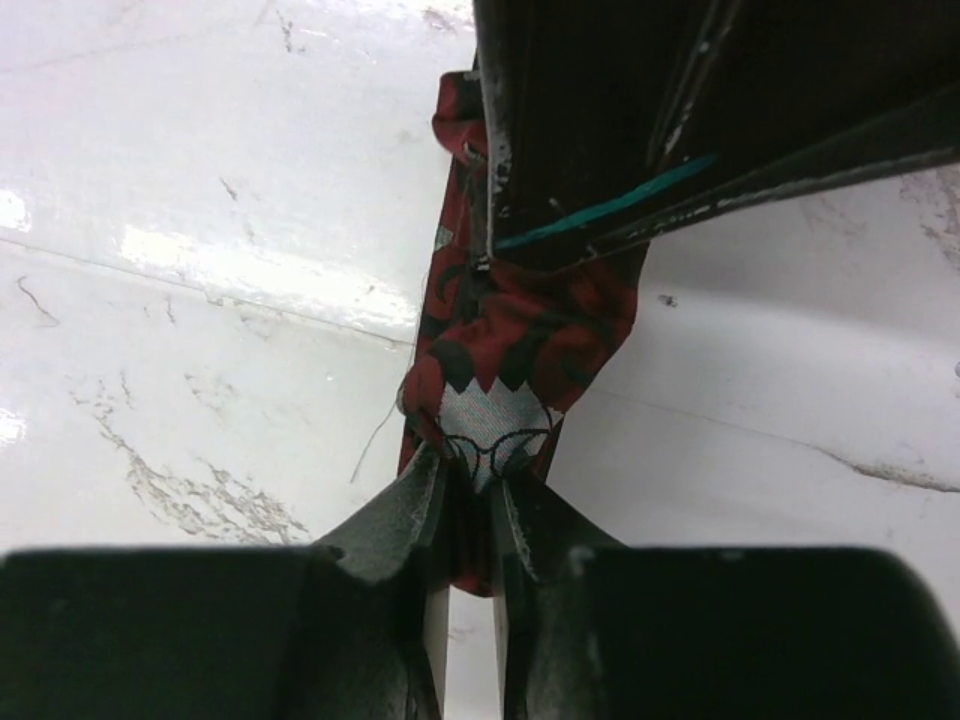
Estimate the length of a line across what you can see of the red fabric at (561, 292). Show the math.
True size ≈ 4.6 cm
Edge pixels: (429, 276), (635, 302)
Size in the image = sqrt((635 - 429)^2 + (302 - 276)^2) = 208 px
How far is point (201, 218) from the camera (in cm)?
14.5
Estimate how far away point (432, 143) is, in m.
0.14
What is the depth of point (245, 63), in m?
0.14
